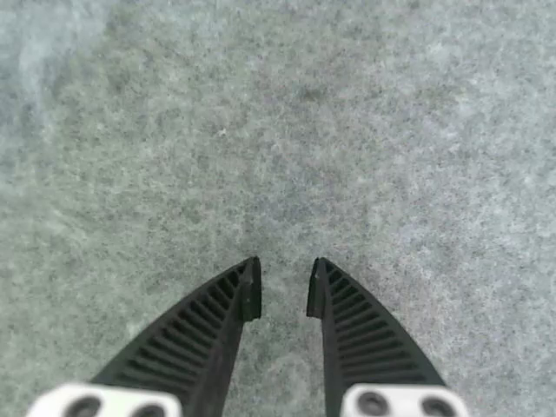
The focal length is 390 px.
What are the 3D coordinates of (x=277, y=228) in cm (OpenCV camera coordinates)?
(-0.3, 0.7, 13.8)

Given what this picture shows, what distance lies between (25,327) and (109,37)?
0.323 ft

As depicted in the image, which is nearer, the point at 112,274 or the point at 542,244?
the point at 112,274

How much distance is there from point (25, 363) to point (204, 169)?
0.271ft

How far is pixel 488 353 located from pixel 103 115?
6.33 inches

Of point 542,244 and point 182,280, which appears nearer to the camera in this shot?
point 182,280

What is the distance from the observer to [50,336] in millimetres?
124

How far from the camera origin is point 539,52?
6.32 inches

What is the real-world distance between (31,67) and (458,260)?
0.536 ft

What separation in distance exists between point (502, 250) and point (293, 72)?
10.4cm

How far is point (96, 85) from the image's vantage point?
13.2 centimetres

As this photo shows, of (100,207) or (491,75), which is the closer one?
(100,207)

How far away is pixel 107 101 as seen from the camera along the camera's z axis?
13.2cm

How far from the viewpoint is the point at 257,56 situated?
14.1cm

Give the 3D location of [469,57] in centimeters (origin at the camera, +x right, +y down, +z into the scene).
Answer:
(7.2, -6.0, 15.5)

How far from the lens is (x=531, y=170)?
0.509 ft

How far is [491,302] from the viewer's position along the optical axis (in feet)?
0.484

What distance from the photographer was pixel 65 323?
12.5 cm

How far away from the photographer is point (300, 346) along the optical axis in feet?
0.444

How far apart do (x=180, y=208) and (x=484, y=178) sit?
11.5cm

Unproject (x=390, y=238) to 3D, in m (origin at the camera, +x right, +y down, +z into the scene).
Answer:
(0.038, 0.011, 0.144)
